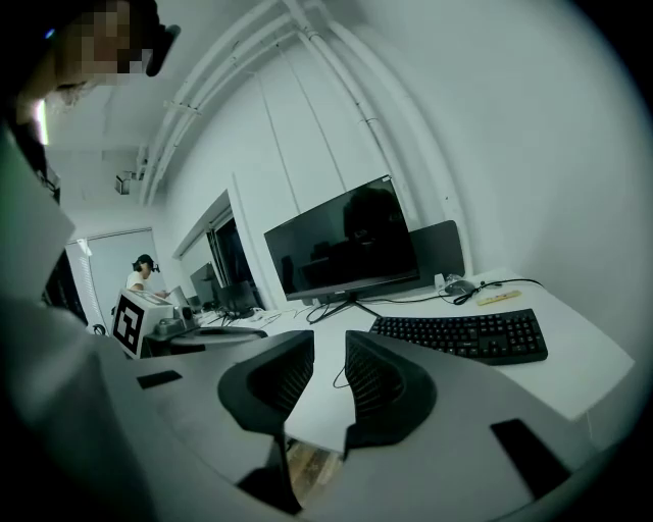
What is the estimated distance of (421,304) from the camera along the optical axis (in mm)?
496

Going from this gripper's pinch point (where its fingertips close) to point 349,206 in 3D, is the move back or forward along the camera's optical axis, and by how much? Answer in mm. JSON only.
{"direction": "forward", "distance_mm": 435}

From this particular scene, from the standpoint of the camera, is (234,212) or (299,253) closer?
(299,253)

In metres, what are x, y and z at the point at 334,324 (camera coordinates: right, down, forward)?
(0.028, 0.275, 0.597)

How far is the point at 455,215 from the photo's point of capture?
49.8cm

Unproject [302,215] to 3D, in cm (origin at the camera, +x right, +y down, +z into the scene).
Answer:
(-10.5, -17.8, 64.0)

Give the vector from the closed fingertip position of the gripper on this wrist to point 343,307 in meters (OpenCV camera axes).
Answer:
(0.083, 0.183, 0.597)

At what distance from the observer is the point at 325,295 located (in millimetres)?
676

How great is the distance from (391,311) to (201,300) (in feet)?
5.605

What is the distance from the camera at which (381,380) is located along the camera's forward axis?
0.069 metres

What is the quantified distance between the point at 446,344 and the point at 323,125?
108.0cm

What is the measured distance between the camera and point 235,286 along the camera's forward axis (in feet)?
3.630

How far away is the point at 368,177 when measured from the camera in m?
0.702

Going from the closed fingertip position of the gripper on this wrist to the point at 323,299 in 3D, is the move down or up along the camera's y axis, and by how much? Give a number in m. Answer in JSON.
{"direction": "down", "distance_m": 0.170}

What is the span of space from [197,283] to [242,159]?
118.7 cm

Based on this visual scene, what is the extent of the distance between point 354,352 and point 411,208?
0.681m

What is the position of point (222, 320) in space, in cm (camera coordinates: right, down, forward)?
(-87.1, 53.0, 109.5)

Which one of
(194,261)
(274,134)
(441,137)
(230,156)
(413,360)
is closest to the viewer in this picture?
(413,360)

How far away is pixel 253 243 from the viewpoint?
3.668 ft

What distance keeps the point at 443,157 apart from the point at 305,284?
836mm

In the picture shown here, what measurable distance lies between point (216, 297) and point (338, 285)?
1.100 m

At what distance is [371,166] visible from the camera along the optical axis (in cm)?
68.0

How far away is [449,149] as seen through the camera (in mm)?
486

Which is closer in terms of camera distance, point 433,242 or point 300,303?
point 433,242

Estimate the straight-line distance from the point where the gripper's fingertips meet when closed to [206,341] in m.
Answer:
0.106

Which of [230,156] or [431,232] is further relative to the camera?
[230,156]

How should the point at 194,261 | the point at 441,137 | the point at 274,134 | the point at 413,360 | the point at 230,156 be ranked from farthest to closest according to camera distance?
the point at 194,261 → the point at 230,156 → the point at 274,134 → the point at 441,137 → the point at 413,360
